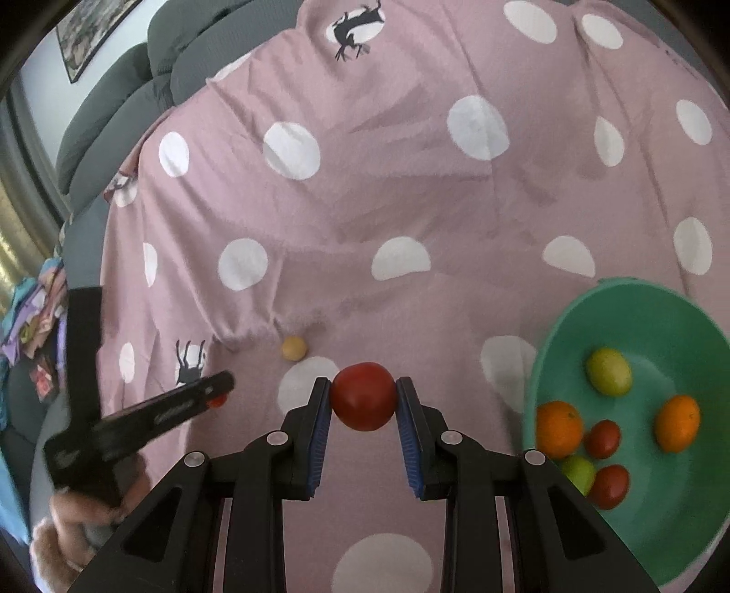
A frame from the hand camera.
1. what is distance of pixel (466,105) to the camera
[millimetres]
209 millimetres.
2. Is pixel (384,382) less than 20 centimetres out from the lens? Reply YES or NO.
YES.
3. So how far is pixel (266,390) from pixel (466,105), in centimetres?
35.9 centimetres.
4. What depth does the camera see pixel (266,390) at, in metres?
0.276 metres.
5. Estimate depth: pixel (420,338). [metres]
0.245 metres.
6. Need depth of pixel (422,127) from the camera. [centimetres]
23.2 centimetres.
